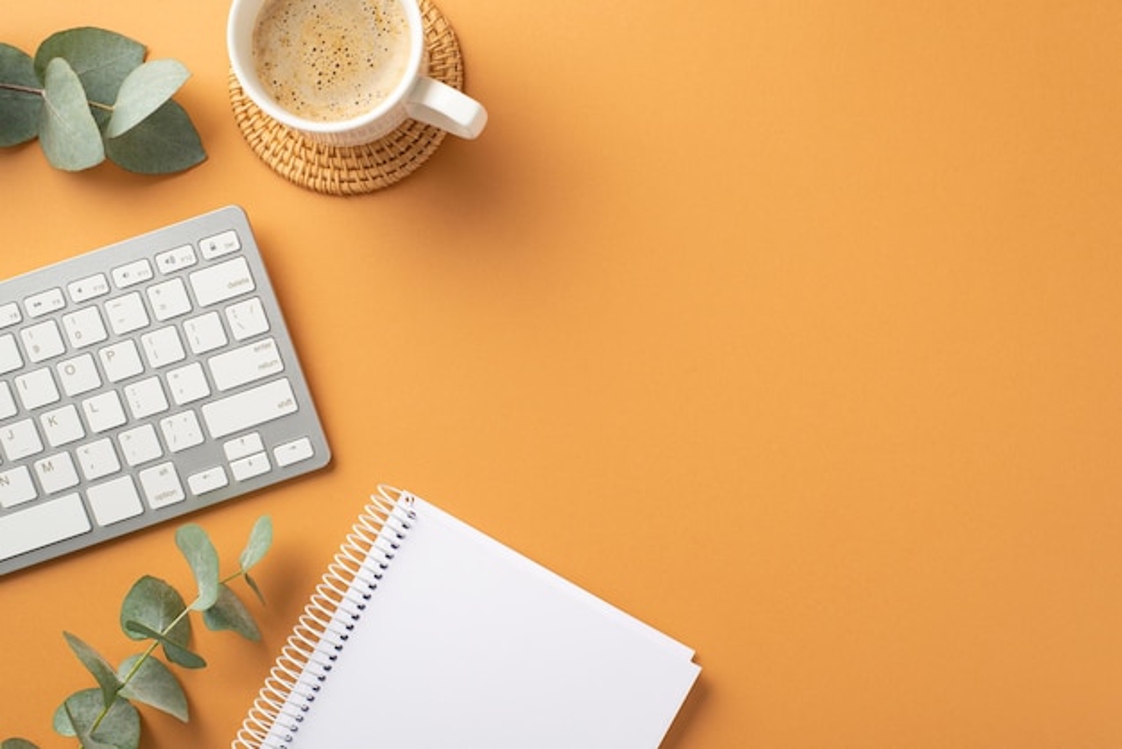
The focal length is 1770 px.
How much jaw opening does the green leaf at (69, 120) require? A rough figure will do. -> around 23 mm
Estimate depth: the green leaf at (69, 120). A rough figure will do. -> around 755 mm
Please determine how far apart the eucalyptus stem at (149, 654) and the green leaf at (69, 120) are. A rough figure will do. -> around 236 mm
